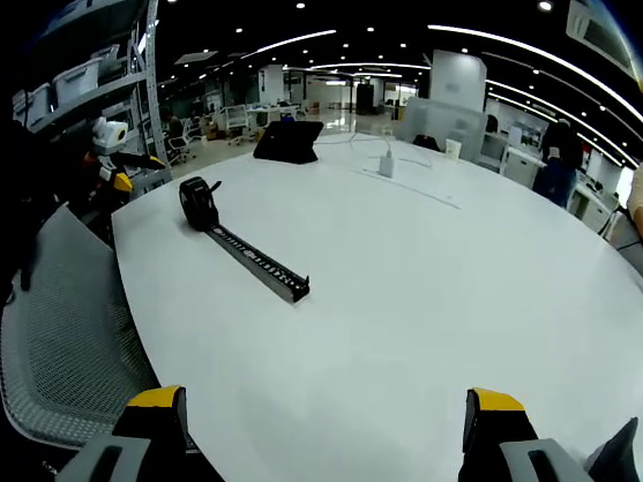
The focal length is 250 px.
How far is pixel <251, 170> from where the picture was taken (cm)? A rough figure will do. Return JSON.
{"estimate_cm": 62}
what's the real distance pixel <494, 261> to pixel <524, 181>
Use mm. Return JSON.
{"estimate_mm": 2001}
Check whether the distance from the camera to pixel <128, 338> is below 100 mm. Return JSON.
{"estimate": false}
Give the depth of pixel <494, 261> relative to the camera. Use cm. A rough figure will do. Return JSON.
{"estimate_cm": 31}
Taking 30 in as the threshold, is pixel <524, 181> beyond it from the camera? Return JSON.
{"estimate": true}
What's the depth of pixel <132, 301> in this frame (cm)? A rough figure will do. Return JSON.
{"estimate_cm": 26}
